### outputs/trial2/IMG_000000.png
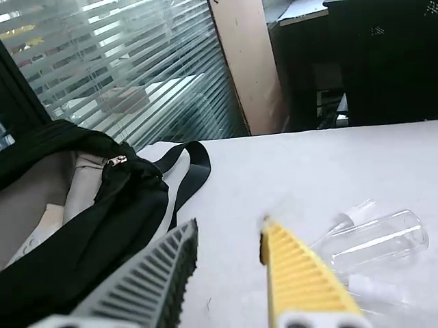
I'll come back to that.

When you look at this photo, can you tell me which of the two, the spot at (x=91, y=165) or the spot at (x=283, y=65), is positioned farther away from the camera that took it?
the spot at (x=283, y=65)
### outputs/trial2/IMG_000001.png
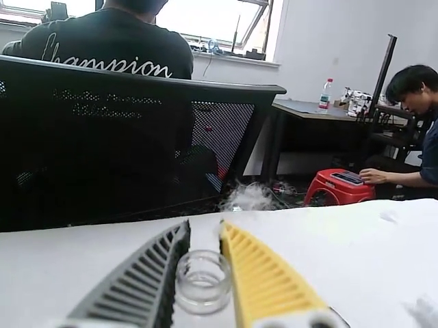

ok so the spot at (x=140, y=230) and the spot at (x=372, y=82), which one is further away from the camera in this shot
the spot at (x=372, y=82)
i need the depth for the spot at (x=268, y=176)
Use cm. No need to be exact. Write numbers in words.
two hundred twenty-five centimetres
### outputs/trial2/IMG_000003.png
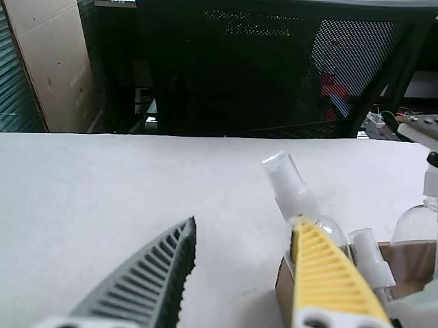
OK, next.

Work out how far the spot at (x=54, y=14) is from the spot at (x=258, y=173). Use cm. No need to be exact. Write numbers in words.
ninety-eight centimetres
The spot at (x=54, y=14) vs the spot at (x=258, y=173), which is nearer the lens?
the spot at (x=258, y=173)
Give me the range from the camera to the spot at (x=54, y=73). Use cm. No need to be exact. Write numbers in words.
one hundred centimetres
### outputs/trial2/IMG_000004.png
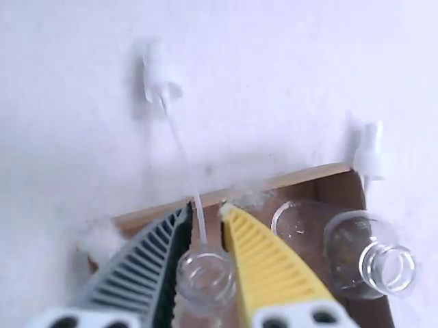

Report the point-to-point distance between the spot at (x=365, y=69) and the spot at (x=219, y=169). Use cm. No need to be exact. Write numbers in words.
fourteen centimetres
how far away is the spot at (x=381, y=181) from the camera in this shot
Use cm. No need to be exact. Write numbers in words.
twenty-three centimetres
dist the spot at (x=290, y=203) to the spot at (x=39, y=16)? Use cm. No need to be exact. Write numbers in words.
twenty-one centimetres
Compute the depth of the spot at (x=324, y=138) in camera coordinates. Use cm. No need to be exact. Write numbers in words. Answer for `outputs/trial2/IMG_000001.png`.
two hundred forty-two centimetres
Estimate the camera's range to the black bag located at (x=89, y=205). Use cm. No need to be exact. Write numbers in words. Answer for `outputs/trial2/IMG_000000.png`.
forty-one centimetres
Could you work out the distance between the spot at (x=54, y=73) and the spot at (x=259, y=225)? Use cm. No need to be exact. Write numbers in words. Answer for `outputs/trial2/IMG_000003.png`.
ninety-seven centimetres
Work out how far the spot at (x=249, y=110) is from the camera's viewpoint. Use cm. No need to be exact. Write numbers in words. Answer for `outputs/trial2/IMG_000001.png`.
fifty-two centimetres
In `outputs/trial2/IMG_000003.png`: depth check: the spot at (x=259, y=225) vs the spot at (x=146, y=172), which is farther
the spot at (x=146, y=172)
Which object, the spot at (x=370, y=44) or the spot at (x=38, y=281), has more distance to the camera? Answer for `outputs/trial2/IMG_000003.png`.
the spot at (x=370, y=44)
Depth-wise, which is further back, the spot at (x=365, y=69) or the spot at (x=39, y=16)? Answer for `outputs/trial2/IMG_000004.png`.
the spot at (x=365, y=69)
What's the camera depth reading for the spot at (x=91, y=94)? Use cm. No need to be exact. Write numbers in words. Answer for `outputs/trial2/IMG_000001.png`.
forty-one centimetres
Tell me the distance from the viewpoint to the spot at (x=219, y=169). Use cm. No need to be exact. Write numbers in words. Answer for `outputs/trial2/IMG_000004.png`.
twenty-one centimetres
